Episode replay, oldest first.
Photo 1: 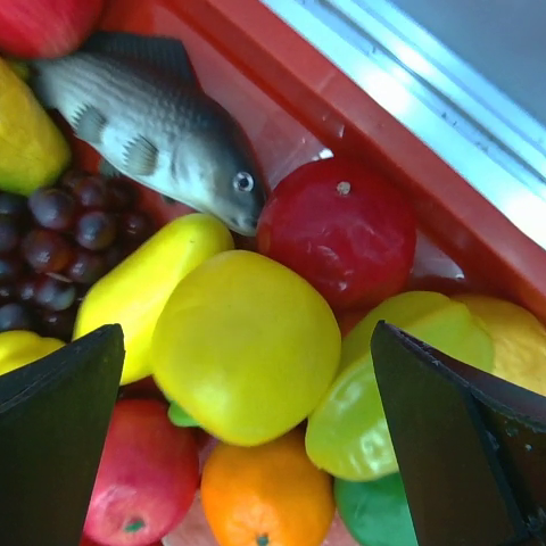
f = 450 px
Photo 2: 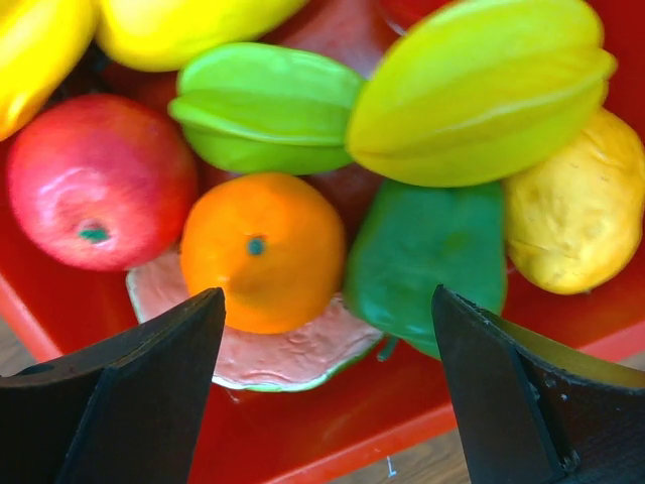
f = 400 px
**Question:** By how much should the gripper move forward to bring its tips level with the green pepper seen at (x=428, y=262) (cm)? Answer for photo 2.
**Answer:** 1.8 cm

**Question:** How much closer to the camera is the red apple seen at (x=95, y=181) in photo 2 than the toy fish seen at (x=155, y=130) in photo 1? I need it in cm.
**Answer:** 7.1 cm

